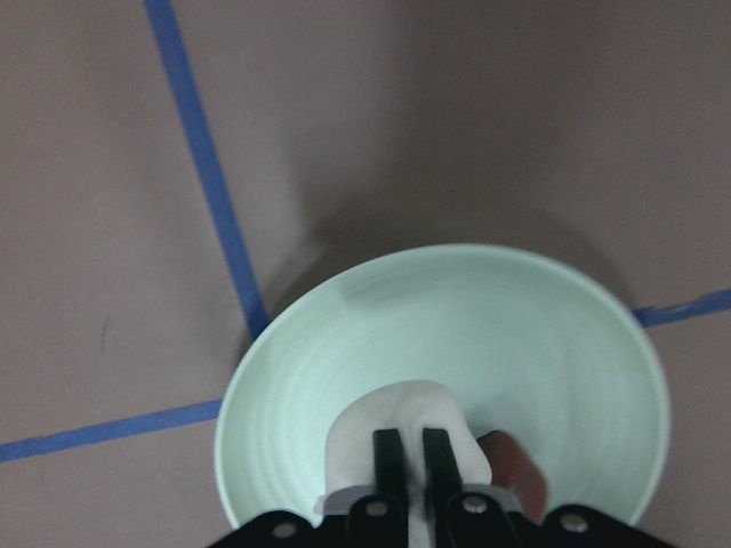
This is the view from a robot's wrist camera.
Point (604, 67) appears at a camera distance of 206 mm.
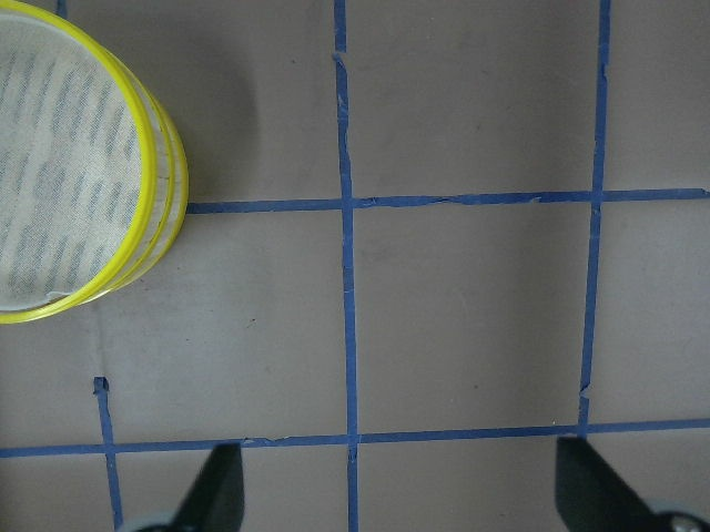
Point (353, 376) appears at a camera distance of 512 mm.
